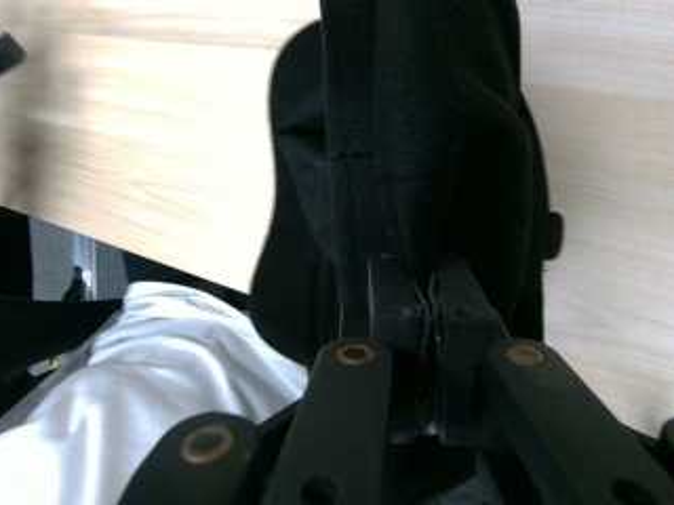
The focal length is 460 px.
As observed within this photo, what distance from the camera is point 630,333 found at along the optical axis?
25.7 cm

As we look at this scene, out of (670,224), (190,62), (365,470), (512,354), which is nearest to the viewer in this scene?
(365,470)

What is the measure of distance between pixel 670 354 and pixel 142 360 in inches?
17.01

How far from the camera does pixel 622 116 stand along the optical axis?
0.23m

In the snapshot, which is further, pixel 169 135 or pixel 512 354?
pixel 169 135

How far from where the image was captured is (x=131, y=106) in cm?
42.0

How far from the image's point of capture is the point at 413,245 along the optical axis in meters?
0.10

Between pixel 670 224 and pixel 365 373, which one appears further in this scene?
pixel 670 224

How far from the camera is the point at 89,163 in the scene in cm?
46.5

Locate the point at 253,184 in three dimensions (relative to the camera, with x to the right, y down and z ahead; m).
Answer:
(-0.065, -0.055, 0.373)

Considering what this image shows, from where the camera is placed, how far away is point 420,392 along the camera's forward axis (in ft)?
0.28

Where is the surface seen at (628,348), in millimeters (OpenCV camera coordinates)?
(175, 57, 260)

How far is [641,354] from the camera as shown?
0.843 feet

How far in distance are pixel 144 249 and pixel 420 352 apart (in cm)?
42.1

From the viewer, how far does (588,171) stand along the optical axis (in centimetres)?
25.0

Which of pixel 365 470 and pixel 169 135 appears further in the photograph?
pixel 169 135

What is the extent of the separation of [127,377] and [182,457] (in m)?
0.41

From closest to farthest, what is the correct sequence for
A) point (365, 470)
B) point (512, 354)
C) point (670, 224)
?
1. point (365, 470)
2. point (512, 354)
3. point (670, 224)

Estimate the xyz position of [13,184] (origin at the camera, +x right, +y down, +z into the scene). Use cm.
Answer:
(-35.8, -7.6, 53.5)

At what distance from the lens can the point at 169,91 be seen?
0.40 meters

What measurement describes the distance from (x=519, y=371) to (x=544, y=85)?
0.23 meters

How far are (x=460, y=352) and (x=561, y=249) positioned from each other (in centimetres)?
22.2

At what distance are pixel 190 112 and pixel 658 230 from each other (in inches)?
13.77
